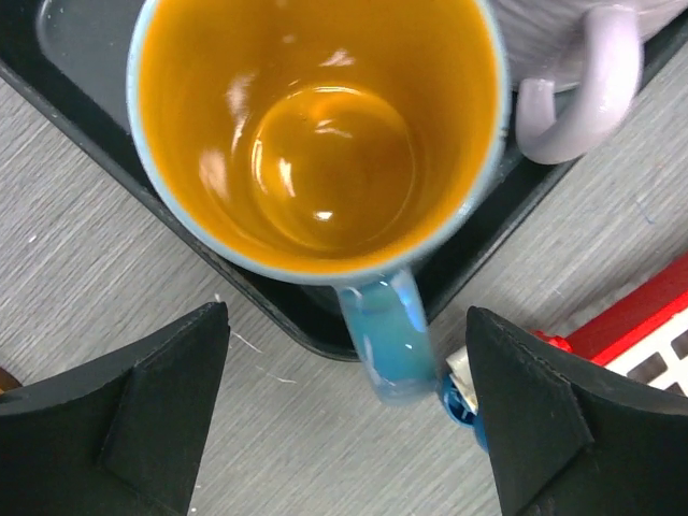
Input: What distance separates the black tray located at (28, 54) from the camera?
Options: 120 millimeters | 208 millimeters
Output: 208 millimeters
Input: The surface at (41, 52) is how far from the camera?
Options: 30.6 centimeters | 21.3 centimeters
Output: 21.3 centimeters
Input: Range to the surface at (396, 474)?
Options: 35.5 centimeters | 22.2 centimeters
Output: 22.2 centimeters
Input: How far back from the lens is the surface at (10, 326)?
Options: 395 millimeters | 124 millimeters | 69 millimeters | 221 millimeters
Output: 221 millimeters
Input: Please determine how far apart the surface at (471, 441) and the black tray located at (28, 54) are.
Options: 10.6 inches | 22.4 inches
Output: 10.6 inches
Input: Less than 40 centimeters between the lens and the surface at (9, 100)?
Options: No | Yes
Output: Yes
